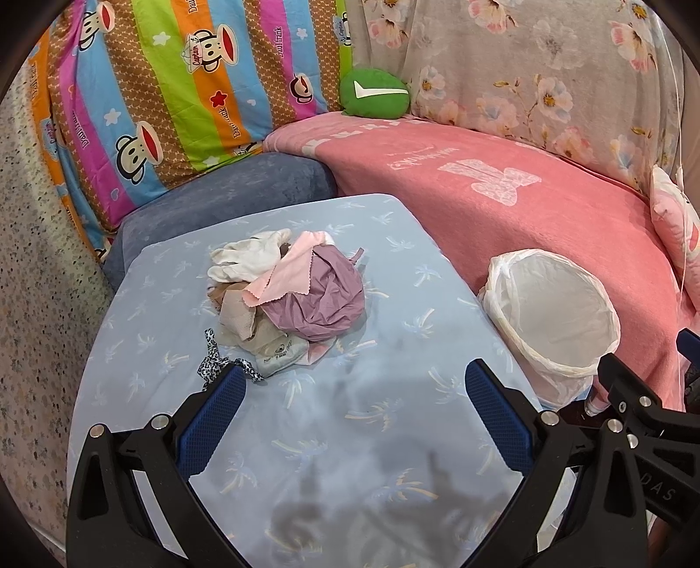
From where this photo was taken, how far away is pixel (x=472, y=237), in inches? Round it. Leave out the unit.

20

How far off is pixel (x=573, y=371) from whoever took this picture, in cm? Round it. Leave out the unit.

23

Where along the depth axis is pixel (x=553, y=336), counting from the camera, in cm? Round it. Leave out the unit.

43

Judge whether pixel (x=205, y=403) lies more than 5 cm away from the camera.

yes

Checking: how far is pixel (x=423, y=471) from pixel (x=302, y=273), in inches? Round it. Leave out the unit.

9

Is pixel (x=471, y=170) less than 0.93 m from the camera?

yes

